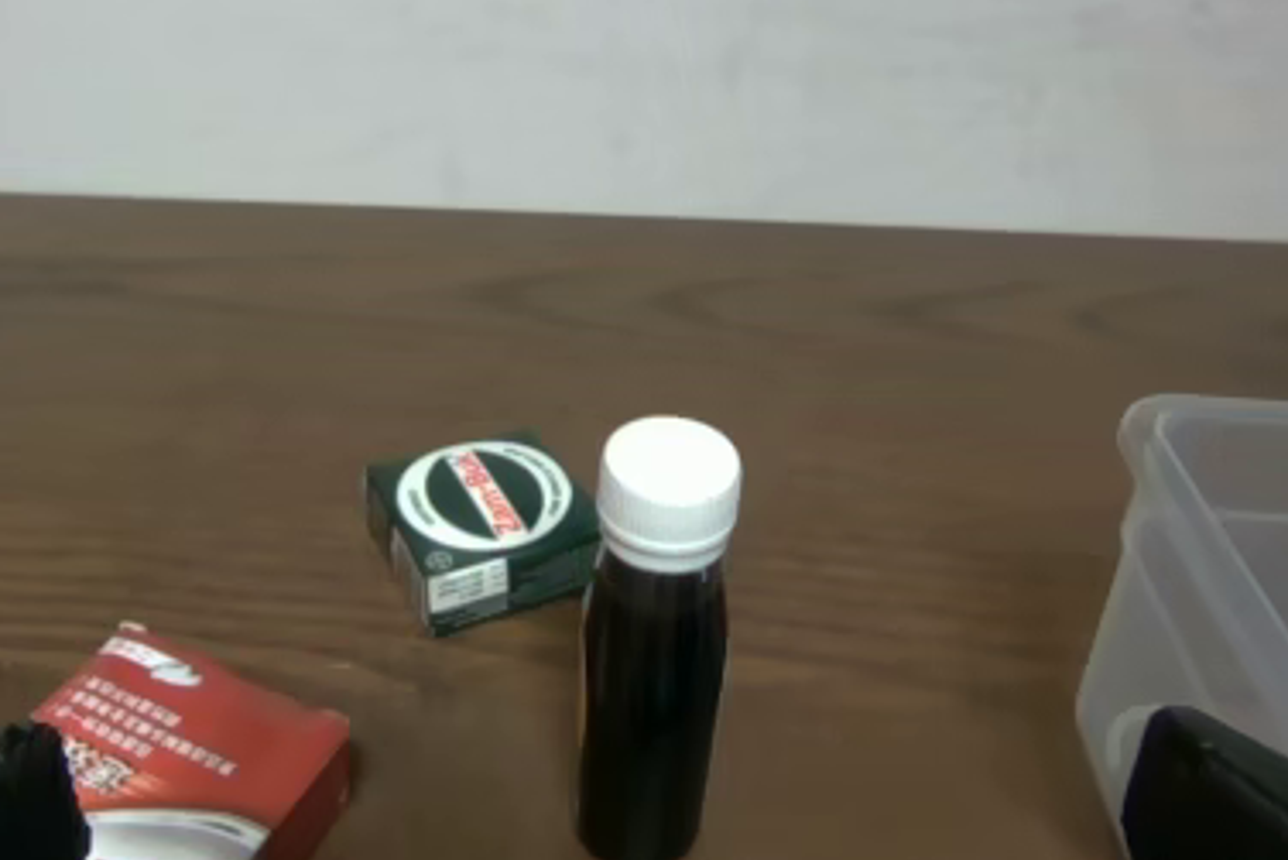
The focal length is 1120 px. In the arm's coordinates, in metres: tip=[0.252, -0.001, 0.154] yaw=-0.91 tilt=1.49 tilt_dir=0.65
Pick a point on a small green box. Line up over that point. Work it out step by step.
Small green box: pixel (481, 512)
Going straight down, the gripper lands: below the picture
Offset right in the picture ≈ -0.021 m
Offset up in the picture ≈ 0.215 m
Picture right, in the arm's axes = (cos(yaw), sin(yaw)) = (cos(-0.91), sin(-0.91)) = (0.614, -0.790)
Picture up, in the arm's axes = (-sin(yaw), cos(yaw)) = (0.790, 0.614)
Move = offset right * picture right + offset up * picture up = -0.021 * (0.614, -0.790) + 0.215 * (0.790, 0.614) = (0.157, 0.149) m
New position = tip + move = (0.252, -0.001) + (0.157, 0.149) = (0.409, 0.148) m
Length of the move = sqrt(0.157^2 + 0.149^2) = 0.216 m
Lined up already (within 0.02 m)? 0.216 >= 0.02, so no
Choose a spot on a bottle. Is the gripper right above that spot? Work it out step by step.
Bottle: pixel (673, 474)
Going straight down, the gripper lands: below the picture
Offset right in the picture ≈ 0.025 m
Offset up in the picture ≈ 0.123 m
Picture right, in the arm's axes = (cos(yaw), sin(yaw)) = (cos(-0.91), sin(-0.91)) = (0.614, -0.790)
Picture up, in the arm's axes = (-sin(yaw), cos(yaw)) = (0.790, 0.614)
Move = offset right * picture right + offset up * picture up = 0.025 * (0.614, -0.790) + 0.123 * (0.790, 0.614) = (0.113, 0.056) m
New position = tip + move = (0.252, -0.001) + (0.113, 0.056) = (0.365, 0.055) m
Length of the move = sqrt(0.113^2 + 0.056^2) = 0.126 m
Lined up (within 0.02 m)? 0.126 >= 0.02, so no
